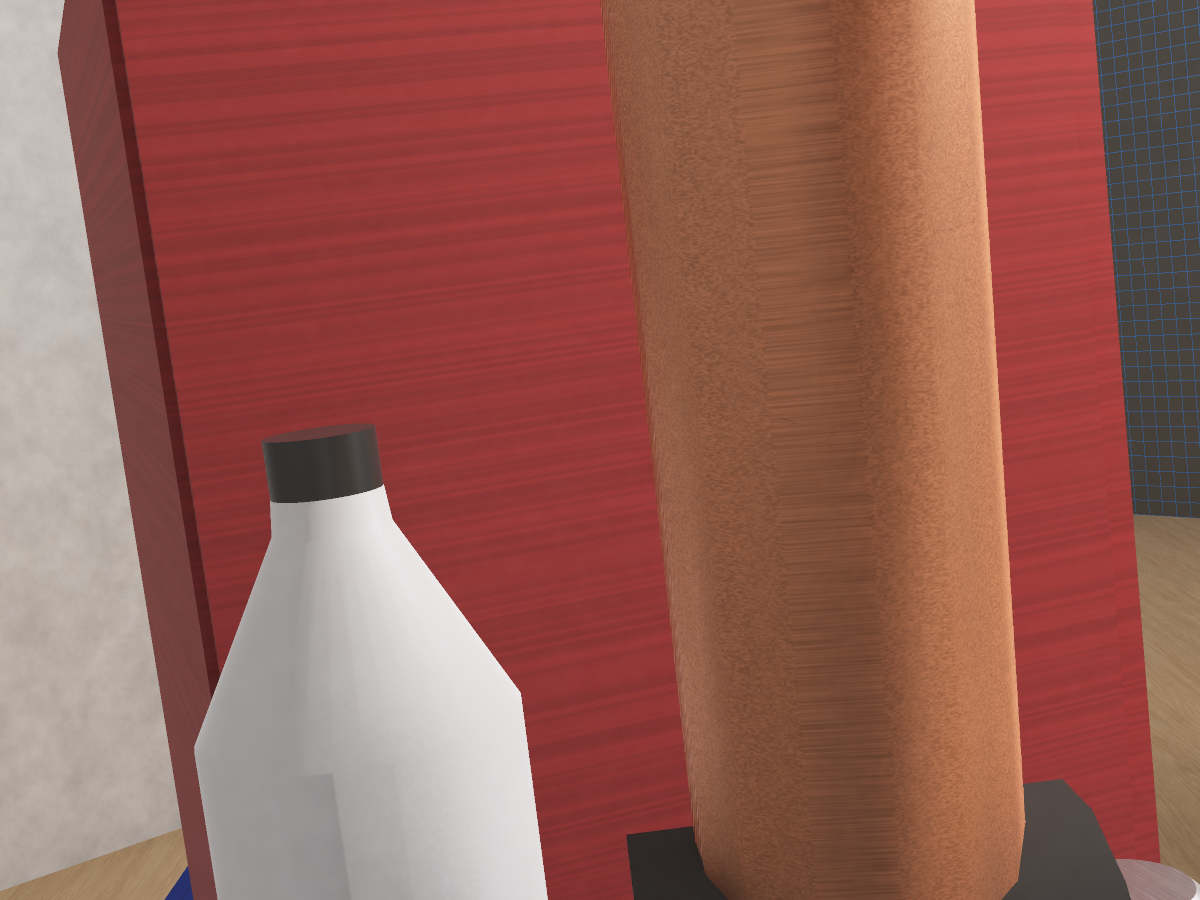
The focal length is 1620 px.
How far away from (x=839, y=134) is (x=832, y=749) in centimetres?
12.0

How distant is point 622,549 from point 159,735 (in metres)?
2.540

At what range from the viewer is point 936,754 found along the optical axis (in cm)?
32.4

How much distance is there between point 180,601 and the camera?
1.801ft

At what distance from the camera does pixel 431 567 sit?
499mm

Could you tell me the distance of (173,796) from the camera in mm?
2906

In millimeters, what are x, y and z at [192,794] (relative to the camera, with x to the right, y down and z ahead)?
(-169, 143, 674)

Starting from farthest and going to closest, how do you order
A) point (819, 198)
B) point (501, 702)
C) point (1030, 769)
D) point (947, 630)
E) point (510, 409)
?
point (1030, 769), point (510, 409), point (501, 702), point (947, 630), point (819, 198)

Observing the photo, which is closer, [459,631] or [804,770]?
[804,770]

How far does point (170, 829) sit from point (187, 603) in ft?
8.363

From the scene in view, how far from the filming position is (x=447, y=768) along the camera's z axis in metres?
0.404

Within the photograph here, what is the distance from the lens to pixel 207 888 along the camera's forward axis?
2.230ft

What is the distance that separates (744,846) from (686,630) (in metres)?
0.046

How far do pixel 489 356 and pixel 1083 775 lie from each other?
26.9 centimetres

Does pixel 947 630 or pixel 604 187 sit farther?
pixel 604 187

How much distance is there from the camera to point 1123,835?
59.5 centimetres

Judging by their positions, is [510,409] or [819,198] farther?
[510,409]

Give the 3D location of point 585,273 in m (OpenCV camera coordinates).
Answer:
(-0.005, -0.055, 0.508)

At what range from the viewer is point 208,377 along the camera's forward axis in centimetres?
47.2

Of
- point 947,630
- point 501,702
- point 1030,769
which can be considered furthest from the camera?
point 1030,769

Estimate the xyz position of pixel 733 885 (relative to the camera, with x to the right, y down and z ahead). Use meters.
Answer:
(0.028, 0.093, 0.345)

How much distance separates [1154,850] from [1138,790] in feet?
0.082

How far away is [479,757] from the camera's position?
41.1 cm
